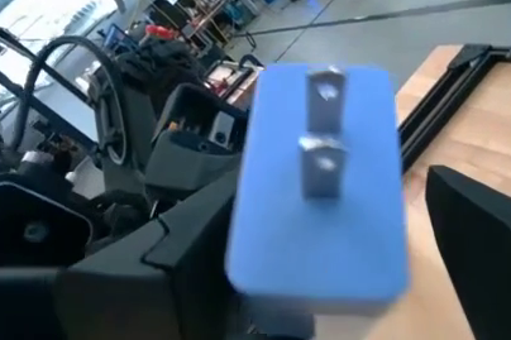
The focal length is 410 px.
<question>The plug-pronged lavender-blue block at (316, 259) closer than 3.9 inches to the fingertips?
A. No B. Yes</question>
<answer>B</answer>
